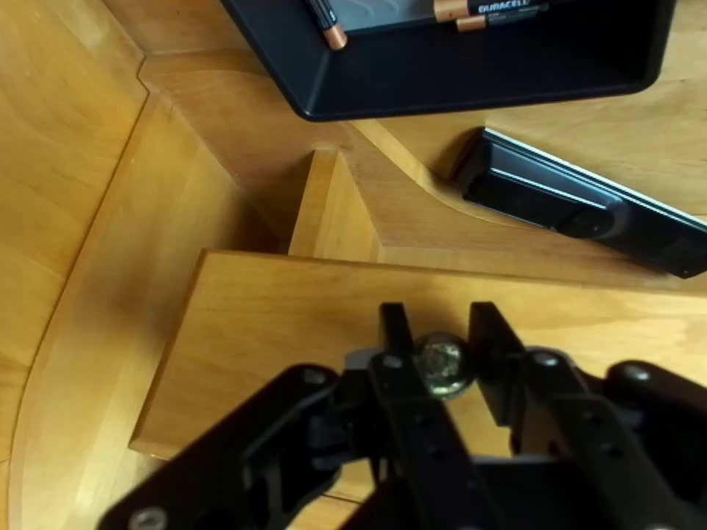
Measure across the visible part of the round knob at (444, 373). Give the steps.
Physical span ~ 2.1 cm
Opposite edges: (434, 333), (451, 398)
Apparent span = sqrt((451 - 434)**2 + (398 - 333)**2) = 67 px
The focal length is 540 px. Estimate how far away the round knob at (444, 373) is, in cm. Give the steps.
Depth = focal length * physical span / apparent span = 540 * 2.1 / 67 = 16.9 cm
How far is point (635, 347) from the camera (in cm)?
17.6
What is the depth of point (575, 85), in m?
0.234
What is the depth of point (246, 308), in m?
0.211
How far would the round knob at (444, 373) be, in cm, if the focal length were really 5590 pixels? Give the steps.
Depth = focal length * physical span / apparent span = 5590 * 2.1 / 67 = 175.2 cm
